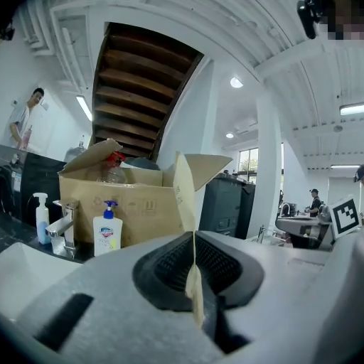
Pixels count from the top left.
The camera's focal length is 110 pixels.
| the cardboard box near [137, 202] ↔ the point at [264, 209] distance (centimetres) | 122.8 |
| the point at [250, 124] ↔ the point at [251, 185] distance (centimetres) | 439.6 |
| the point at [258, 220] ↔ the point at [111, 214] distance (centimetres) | 132.2 |
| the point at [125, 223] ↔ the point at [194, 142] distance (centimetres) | 77.4 |
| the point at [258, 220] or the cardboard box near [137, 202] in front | cardboard box near [137, 202] |
